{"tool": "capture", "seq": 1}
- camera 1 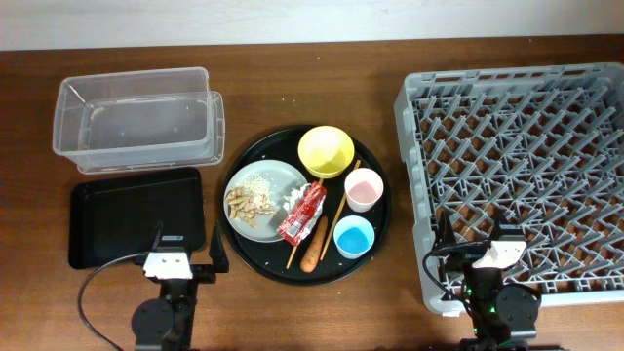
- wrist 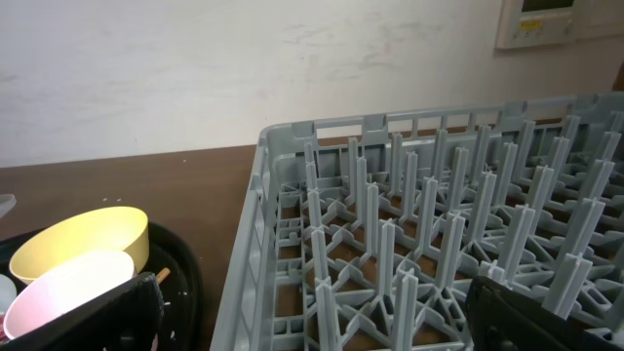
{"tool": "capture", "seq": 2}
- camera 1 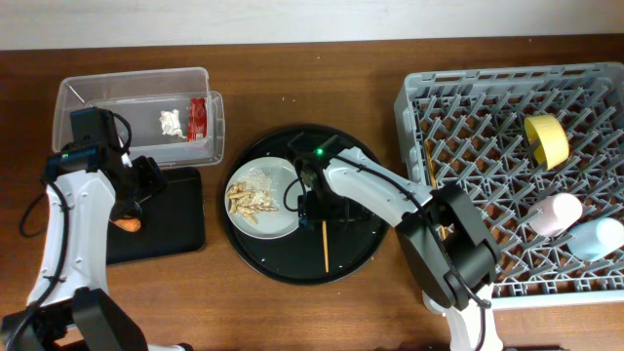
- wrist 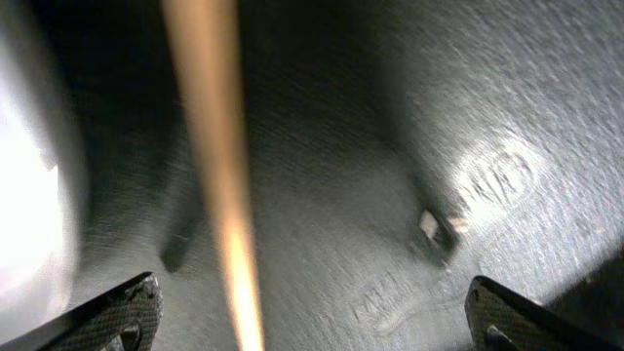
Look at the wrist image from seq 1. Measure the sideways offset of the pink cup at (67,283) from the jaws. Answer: left: 0.188 m
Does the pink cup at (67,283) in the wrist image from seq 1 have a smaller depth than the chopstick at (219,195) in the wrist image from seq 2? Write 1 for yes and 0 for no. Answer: 0
